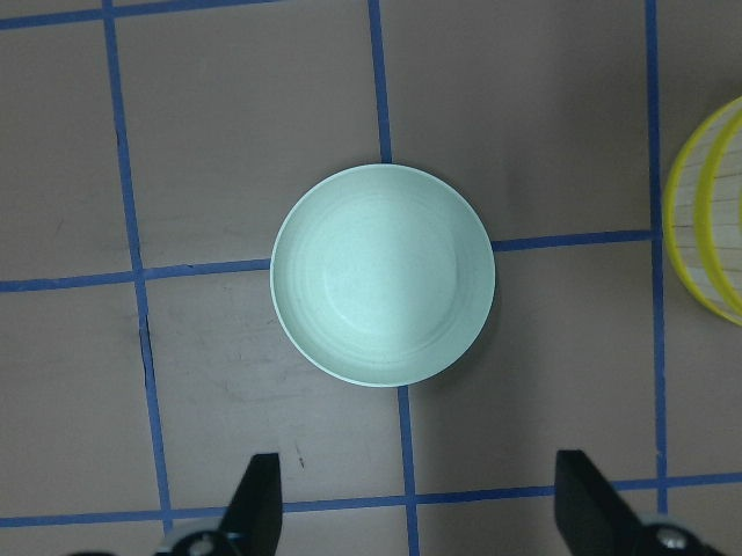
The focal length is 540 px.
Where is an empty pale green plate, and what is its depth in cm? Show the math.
Position in the image: (383, 273)
Opposite edges: (269, 275), (495, 275)
Span in the image = 495 − 269 = 226 px
True span ≈ 20.2 cm
Depth = focal length × true span ÷ span in the image = 540 × 20.2 ÷ 226 = 48.3 cm
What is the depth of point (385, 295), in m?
0.499
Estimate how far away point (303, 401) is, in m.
0.515
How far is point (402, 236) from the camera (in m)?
0.494
